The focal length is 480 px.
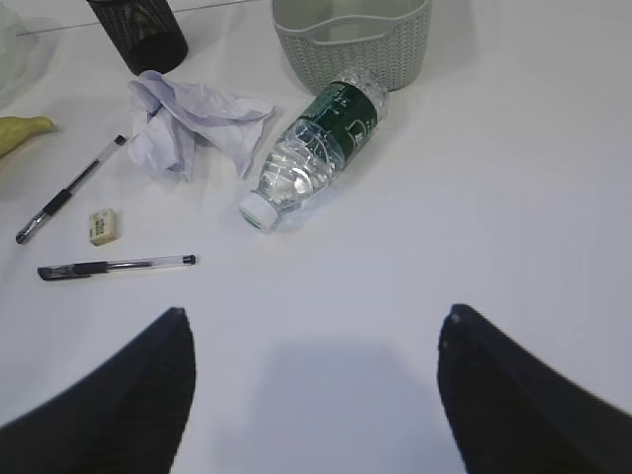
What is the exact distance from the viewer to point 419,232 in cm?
40.3

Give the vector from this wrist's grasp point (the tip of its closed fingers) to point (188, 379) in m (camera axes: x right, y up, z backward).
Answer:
(-0.029, -0.012, 0.008)

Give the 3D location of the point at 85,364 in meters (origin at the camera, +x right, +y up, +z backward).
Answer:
(-0.188, -0.118, -0.396)

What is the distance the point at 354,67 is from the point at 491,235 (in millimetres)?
203

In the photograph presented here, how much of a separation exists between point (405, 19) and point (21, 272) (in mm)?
422

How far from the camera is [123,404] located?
0.263 feet

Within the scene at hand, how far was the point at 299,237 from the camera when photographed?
0.423m

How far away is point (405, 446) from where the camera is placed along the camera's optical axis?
317 mm

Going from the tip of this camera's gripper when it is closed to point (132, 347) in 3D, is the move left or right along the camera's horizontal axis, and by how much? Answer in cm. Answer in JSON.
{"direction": "left", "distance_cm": 3.5}

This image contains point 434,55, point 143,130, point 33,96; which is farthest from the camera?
point 33,96

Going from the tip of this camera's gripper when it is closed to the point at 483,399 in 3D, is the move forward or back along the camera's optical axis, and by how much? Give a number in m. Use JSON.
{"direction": "back", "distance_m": 0.028}

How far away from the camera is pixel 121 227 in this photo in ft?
1.541

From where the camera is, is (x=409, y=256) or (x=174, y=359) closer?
(x=174, y=359)

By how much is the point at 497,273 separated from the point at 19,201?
47.9 cm

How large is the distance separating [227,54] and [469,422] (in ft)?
1.857

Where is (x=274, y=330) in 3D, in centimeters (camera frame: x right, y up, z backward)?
(-3.4, -8.7, -38.0)

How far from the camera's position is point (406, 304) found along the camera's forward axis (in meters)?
0.370

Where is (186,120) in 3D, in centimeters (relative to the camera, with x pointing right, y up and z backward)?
(-12.6, 9.4, -46.6)

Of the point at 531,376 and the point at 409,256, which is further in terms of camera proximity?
the point at 409,256

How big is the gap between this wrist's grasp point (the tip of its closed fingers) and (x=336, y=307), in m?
0.263

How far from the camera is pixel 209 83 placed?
569 millimetres

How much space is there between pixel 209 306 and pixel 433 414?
0.192 m

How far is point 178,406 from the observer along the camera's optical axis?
10.7 cm

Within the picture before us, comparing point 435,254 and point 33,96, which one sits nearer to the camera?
point 435,254

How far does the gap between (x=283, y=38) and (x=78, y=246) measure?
277mm

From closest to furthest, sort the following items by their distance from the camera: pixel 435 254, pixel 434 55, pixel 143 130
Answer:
pixel 435 254 < pixel 143 130 < pixel 434 55

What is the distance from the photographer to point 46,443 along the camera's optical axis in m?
0.066
